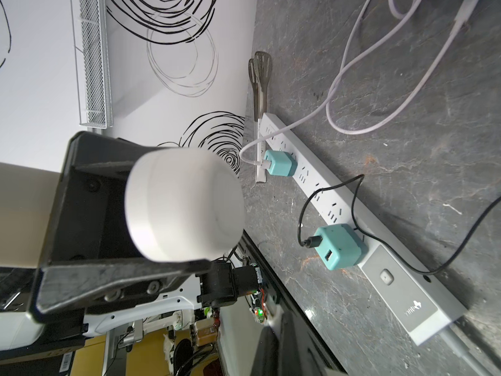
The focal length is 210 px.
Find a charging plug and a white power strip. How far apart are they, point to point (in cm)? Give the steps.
Charging plug: at (340, 248), depth ≈ 23.8 cm
White power strip: at (424, 306), depth ≈ 19.1 cm
Difference across the image ≈ 7.2 cm
Depth difference = 23.8 - 19.1 = 4.7 cm
Total distance = sqrt(difference across the image^2 + depth difference^2) = sqrt(7.2^2 + 4.7^2) = 8.6 cm
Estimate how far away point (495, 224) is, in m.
0.175
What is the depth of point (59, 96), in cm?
48.9
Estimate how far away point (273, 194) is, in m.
0.482
